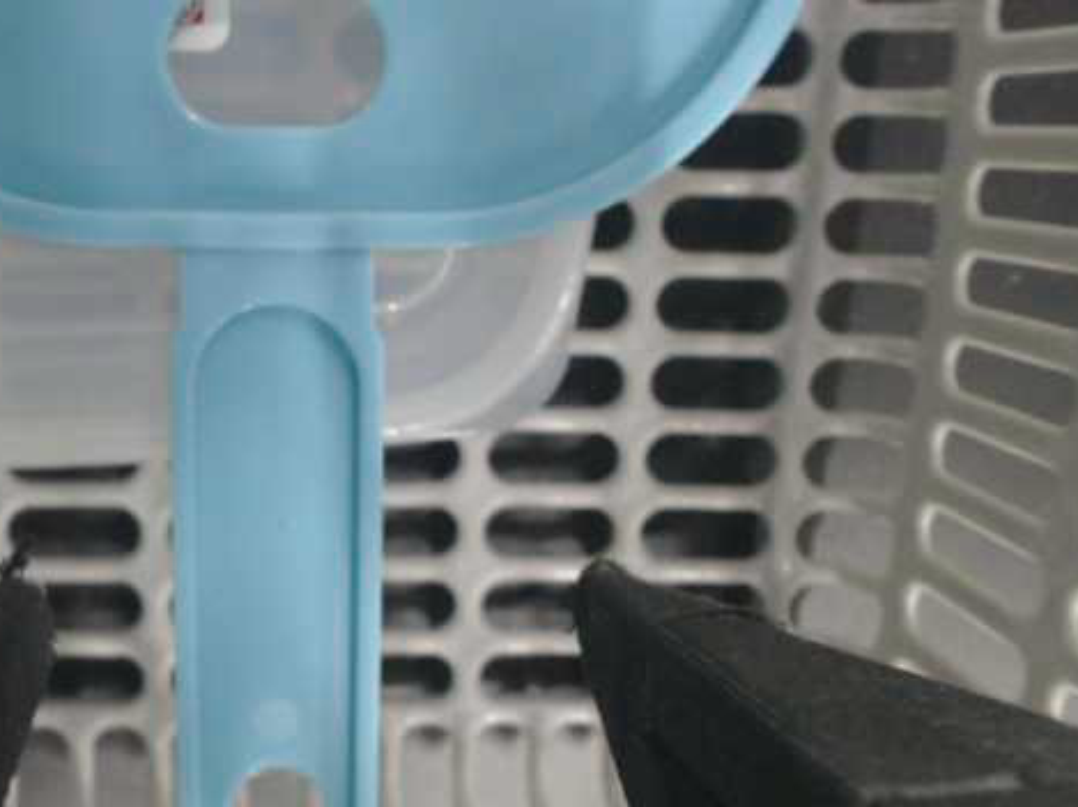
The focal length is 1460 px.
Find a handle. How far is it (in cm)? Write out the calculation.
Position in the image: (281, 355)
Edge pixels: (178, 580), (380, 580)
Size in the image = 380 - 178 = 202 px
Real size ≈ 2.5 cm
Depth = focal length · real size / size in the image = 1460 · 2.5 / 202 = 18.1 cm
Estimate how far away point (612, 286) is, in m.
0.26
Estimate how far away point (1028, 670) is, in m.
0.23
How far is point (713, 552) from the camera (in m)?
0.28
